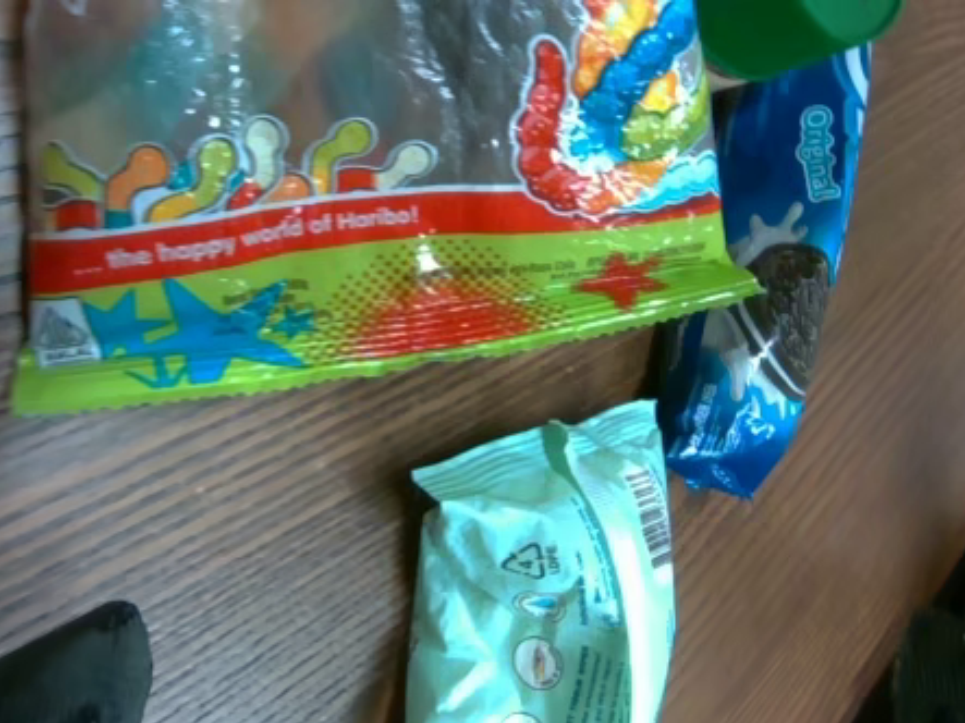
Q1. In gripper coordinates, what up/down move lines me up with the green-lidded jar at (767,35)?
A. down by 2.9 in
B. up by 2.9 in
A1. B.

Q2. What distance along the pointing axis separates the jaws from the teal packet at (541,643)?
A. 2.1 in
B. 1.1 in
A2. A.

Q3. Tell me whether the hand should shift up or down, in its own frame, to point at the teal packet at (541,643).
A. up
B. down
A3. B.

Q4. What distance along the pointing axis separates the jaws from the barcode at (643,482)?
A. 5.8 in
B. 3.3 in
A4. B.

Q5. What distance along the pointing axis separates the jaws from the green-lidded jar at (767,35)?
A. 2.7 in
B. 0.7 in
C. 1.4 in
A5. A.

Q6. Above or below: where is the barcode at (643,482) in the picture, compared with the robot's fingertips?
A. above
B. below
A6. A.

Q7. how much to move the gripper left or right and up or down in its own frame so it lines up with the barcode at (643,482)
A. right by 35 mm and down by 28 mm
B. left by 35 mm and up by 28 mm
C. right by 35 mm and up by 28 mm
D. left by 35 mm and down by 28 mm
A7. A.

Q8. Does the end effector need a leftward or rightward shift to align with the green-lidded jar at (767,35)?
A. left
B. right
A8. B.

